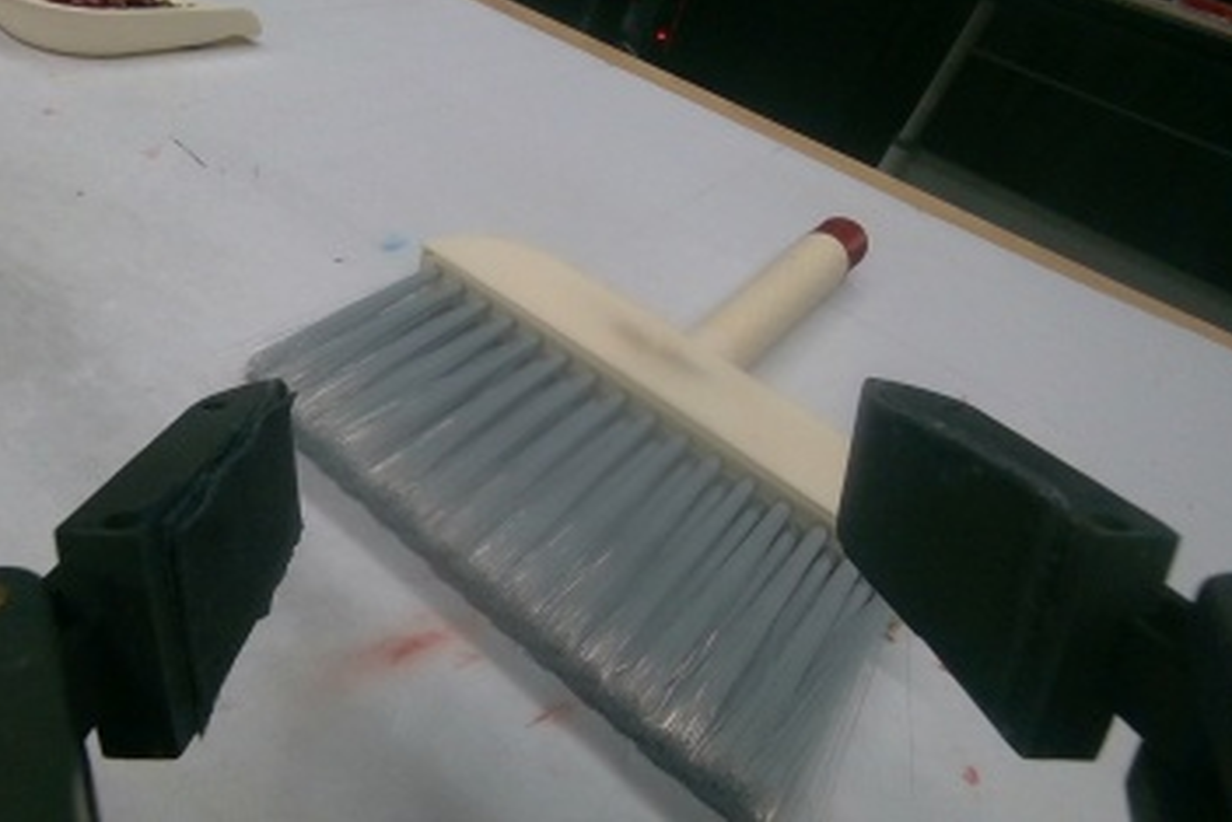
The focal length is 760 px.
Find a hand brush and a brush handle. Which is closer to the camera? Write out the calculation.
Hand brush: at (607, 480), depth ≈ 18.1 cm
Brush handle: at (796, 281), depth ≈ 26.6 cm
Comparison: 18.1 < 26.6
Closer: hand brush
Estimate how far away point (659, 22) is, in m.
1.902
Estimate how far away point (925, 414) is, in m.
0.086
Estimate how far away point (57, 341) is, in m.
0.193
